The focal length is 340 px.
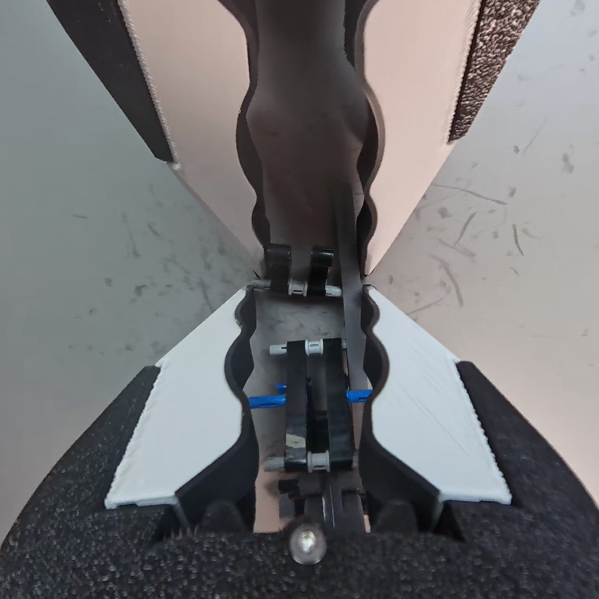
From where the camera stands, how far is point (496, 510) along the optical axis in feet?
0.185

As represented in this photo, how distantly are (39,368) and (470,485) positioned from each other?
192mm

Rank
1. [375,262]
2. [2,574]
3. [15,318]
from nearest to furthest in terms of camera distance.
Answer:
[2,574], [375,262], [15,318]

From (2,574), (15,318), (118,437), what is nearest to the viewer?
(2,574)

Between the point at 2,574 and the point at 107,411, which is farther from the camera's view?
the point at 107,411

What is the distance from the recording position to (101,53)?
80mm

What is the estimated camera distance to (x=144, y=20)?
76 mm

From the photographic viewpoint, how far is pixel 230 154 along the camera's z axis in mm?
99

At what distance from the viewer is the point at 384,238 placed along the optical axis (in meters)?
0.125

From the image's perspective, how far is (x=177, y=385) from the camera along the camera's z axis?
8.5 cm

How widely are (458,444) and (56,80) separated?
0.194m

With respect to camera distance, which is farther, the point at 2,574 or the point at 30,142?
the point at 30,142

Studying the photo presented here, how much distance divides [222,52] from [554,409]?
19.8 cm

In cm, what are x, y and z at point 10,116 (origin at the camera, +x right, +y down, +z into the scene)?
(-11.9, -7.4, 15.1)

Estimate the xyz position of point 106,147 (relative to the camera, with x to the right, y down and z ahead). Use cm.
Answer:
(-8.1, -6.3, 15.2)

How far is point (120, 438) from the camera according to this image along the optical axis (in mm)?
72

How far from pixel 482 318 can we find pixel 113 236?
0.567 feet

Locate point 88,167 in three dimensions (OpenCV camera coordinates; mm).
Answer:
(-89, -55, 154)

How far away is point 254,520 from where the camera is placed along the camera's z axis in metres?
0.177

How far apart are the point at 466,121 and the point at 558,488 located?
8.9 centimetres

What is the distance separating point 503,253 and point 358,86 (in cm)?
9.4

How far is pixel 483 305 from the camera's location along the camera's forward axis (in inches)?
6.12
